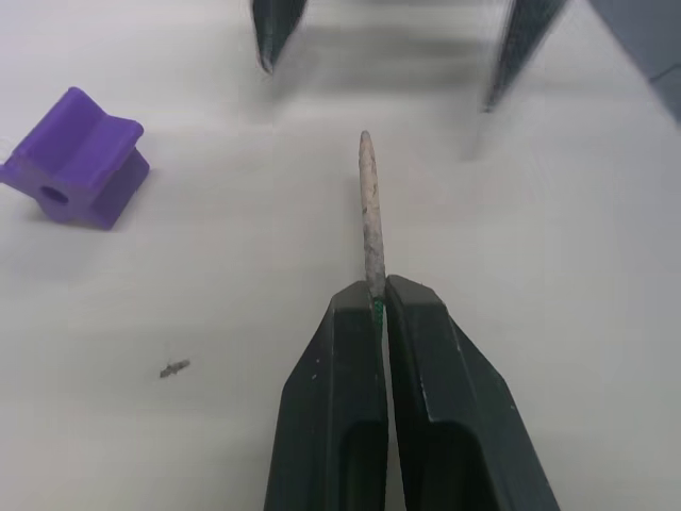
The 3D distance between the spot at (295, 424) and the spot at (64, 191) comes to 10 cm.
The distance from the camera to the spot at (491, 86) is 12 cm.
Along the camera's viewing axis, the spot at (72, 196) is 11 cm out.
